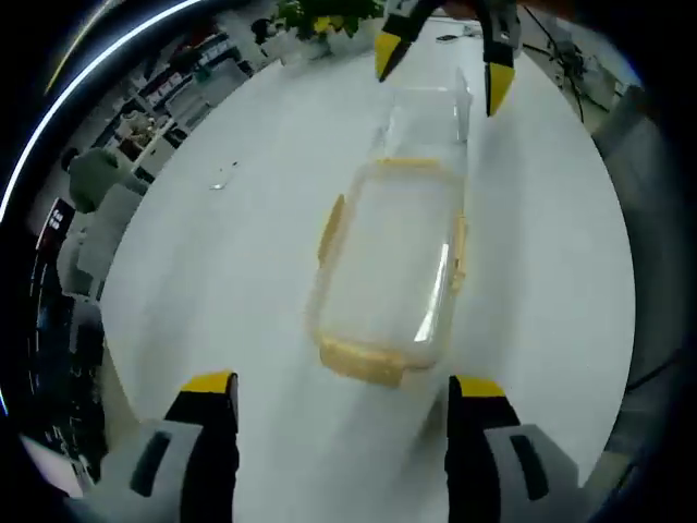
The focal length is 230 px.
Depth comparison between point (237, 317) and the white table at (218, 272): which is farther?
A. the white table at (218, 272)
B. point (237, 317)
A.
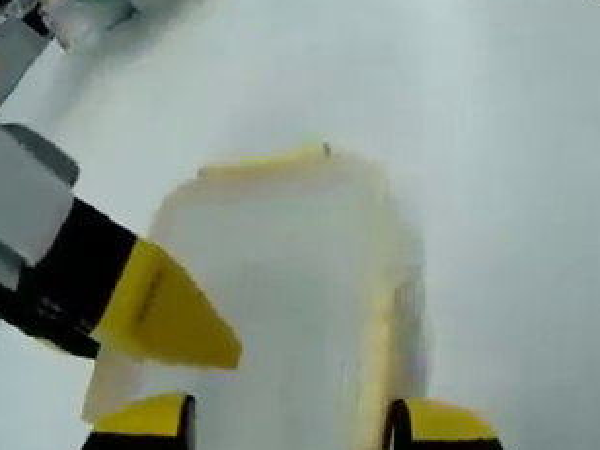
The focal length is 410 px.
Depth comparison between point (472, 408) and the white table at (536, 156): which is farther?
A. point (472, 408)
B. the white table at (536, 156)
B.
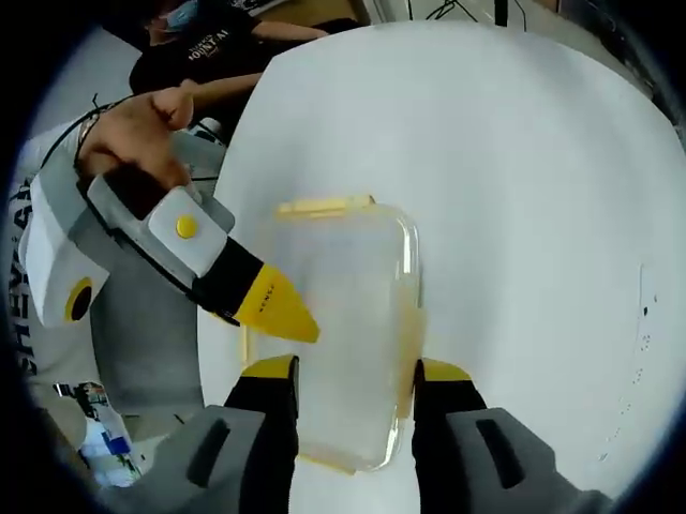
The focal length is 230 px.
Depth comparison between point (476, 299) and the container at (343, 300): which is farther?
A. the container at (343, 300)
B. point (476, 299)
A.
